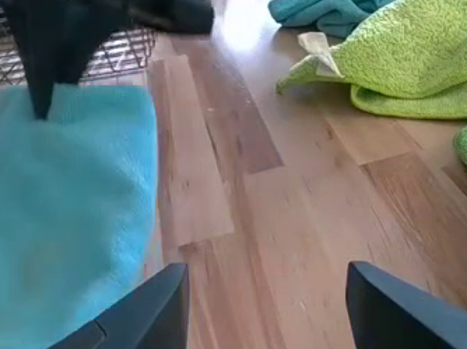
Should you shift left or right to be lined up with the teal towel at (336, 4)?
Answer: right
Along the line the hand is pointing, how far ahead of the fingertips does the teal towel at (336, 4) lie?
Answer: 0.368m
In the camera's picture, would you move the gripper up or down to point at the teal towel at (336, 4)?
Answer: up
